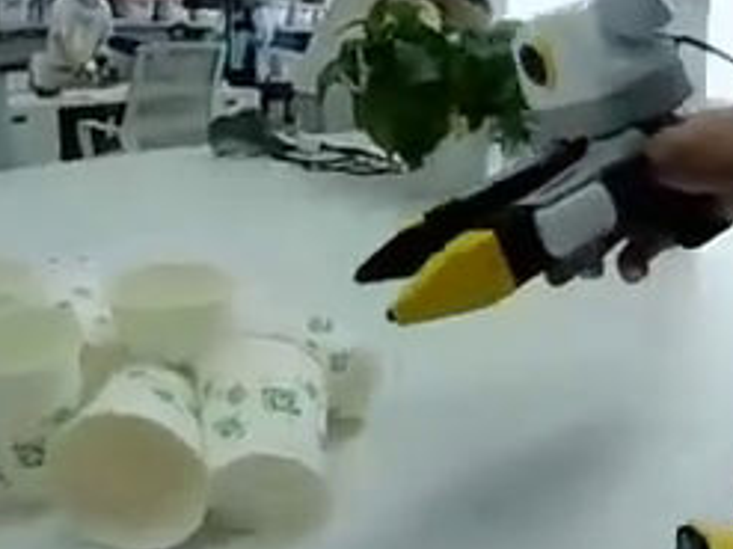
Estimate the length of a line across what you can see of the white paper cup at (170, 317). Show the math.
Actual span ~ 6.0 cm
Edges: (117, 317), (229, 317)
Apparent span = 229 - 117 = 112 px
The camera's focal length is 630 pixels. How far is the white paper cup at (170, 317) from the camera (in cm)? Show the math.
Distance = focal length * actual span / apparent span = 630 * 6.0 / 112 = 33.8 cm
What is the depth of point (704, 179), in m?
0.26
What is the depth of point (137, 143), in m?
2.45
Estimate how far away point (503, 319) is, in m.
0.52
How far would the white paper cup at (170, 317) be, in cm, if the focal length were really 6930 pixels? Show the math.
Distance = focal length * actual span / apparent span = 6930 * 6.0 / 112 = 371.2 cm
